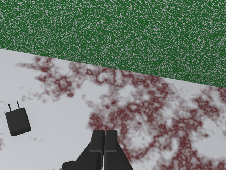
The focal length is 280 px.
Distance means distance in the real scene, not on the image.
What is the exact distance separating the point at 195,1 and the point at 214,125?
1.336 feet

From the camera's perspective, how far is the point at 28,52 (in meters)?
1.032

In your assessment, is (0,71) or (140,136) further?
(0,71)

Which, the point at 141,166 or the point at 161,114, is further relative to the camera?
the point at 161,114

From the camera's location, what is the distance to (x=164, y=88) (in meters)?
0.487

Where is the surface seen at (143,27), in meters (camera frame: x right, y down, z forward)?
(0.093, -0.172, 0.851)

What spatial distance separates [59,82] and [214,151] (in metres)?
0.273

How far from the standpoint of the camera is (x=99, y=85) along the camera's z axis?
475 mm

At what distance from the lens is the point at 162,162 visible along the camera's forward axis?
1.373 feet

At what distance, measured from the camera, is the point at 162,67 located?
1.003 m

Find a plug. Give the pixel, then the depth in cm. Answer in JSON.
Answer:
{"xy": [17, 121], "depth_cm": 40.6}

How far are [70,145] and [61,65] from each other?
0.475 feet

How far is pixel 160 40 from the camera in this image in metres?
0.887

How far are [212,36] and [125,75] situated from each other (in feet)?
1.529

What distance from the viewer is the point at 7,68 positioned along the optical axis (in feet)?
1.547

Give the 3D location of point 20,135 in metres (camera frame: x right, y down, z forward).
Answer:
(-0.136, 0.074, 0.414)

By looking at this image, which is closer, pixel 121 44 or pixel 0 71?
pixel 0 71

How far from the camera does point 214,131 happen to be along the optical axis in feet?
1.493
